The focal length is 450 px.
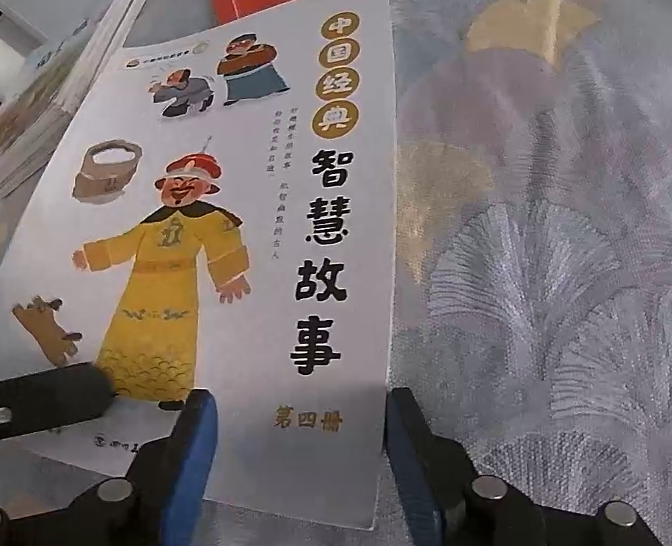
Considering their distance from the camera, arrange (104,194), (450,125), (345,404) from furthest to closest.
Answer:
1. (104,194)
2. (450,125)
3. (345,404)

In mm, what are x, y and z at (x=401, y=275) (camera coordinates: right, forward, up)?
(20, 138, -1)

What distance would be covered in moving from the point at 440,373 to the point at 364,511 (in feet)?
0.145

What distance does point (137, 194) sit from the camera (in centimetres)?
18.4

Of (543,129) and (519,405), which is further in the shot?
(543,129)

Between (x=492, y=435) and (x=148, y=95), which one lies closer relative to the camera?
(x=492, y=435)

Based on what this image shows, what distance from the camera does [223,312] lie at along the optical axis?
150 mm

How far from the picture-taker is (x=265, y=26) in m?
0.215

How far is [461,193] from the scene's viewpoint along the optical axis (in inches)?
5.49

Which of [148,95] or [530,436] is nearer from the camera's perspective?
[530,436]

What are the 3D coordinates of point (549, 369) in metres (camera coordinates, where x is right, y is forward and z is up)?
(0.057, 0.109, -0.025)

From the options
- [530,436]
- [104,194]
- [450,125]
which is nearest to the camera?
[530,436]

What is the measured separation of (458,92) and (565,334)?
95 millimetres

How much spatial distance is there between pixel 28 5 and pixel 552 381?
0.706 metres

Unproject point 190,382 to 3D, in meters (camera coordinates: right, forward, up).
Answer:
(-0.048, 0.142, -0.036)

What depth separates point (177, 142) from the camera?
194 millimetres

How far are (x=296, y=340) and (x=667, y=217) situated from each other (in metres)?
0.121

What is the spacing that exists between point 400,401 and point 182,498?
0.058 meters

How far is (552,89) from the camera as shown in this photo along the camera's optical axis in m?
0.138

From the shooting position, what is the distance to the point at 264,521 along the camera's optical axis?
0.407ft

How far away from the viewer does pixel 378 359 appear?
12.9cm

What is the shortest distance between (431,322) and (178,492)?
3.26 inches

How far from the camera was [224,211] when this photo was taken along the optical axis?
6.63 inches
